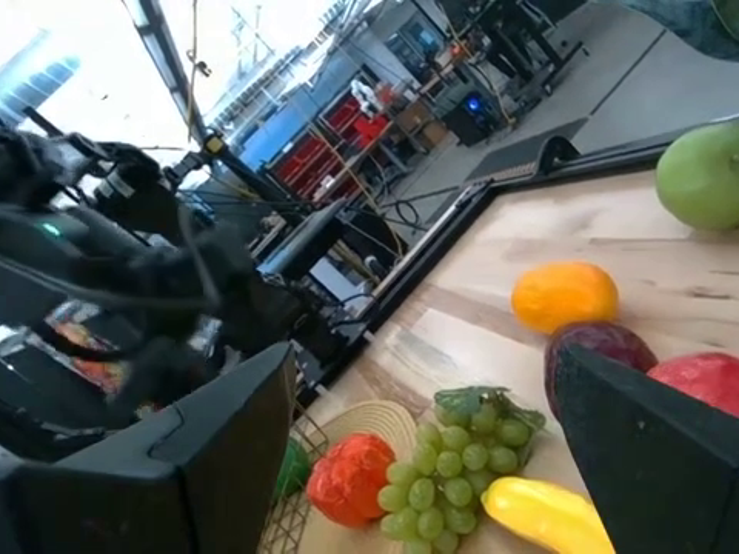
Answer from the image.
1. Quick one: in the image, is the green apple at (716, 174) right of the orange-yellow fruit at (565, 293) or left of it?
[A] right [B] left
[A] right
2. Which direction in the image, down or up, should the green apple at (716, 174) be moved toward the orange-yellow fruit at (565, 293)?
[A] up [B] down
[B] down
3. Does the red apple at (708, 376) have to be shifted right or left in the frame to come in line with the gripper?
[A] left [B] right
[A] left
4. Please state whether the red apple at (708, 376) is down or up from the green apple at (716, 174) in the image frame.
[A] down [B] up
[A] down
5. How does the orange-yellow fruit at (565, 293) compare with the red apple at (708, 376) in distance from the camera? Choose closer or farther.
[A] closer [B] farther
[B] farther
6. Judging by depth from the camera, is the red apple at (708, 376) closer or farther than the green apple at (716, 174)?
[A] farther [B] closer
[B] closer
